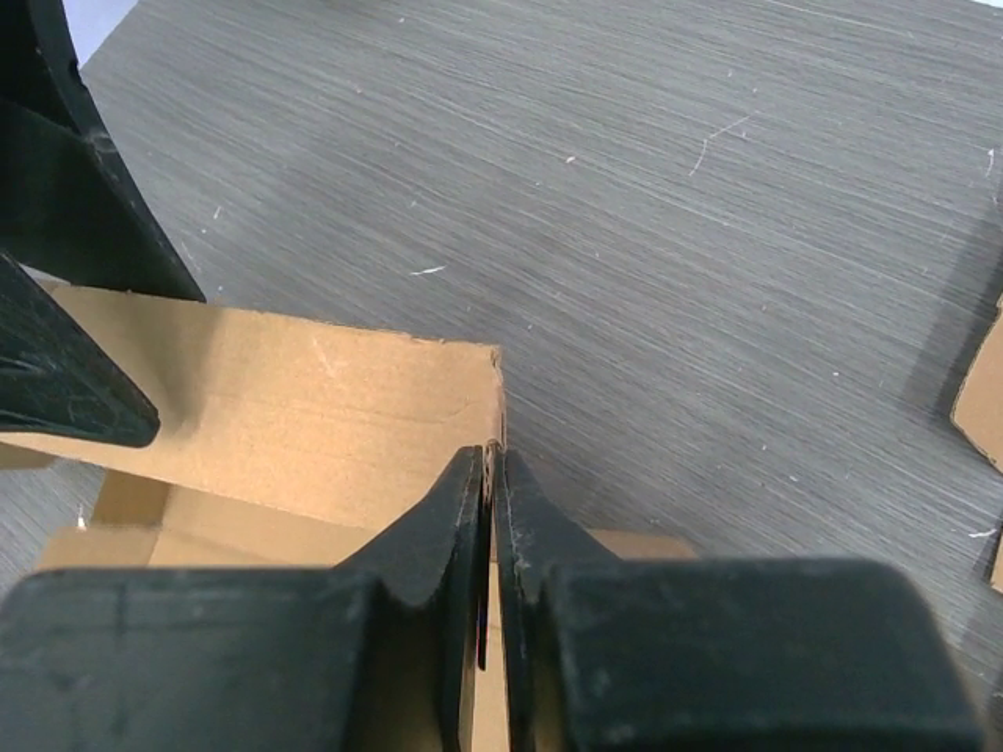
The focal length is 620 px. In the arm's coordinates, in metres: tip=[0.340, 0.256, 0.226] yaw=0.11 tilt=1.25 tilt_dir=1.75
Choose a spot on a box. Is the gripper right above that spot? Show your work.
Box: at (307, 431)
Going straight down, the gripper lands at: (563, 547)
Error right in the picture ≈ -0.057 m
Error up in the picture ≈ 0.014 m
Picture right, in the arm's axes = (cos(yaw), sin(yaw)) = (cos(0.11), sin(0.11)) = (0.994, 0.110)
Picture up, in the arm's axes = (-sin(yaw), cos(yaw)) = (-0.110, 0.994)
Move = error right × picture right + error up × picture up = -0.057 × (0.994, 0.110) + 0.014 × (-0.110, 0.994) = (-0.058, 0.008) m
New position = tip + move = (0.340, 0.256) + (-0.058, 0.008) = (0.282, 0.264) m
Length of the move = √((-0.058)² + 0.008²) = 0.059 m
Lined up (within 0.02 m)? 0.059 ≥ 0.02, so no
